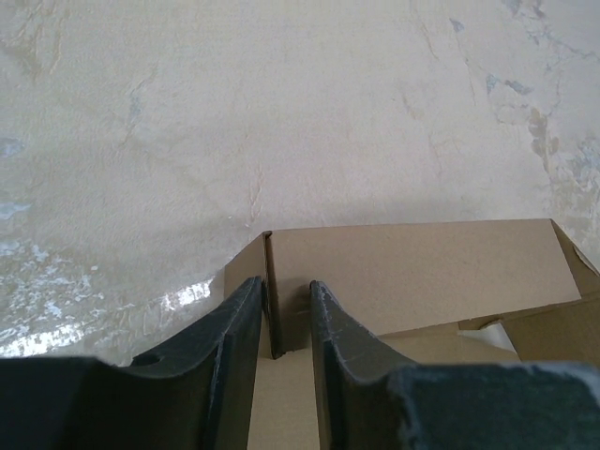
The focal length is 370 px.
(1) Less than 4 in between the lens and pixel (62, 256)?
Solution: no
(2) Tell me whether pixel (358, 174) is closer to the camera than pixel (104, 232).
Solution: no
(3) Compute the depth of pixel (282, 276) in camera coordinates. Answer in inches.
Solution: 5.8 in
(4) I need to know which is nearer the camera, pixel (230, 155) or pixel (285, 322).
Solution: pixel (285, 322)
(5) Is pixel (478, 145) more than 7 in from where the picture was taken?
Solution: yes
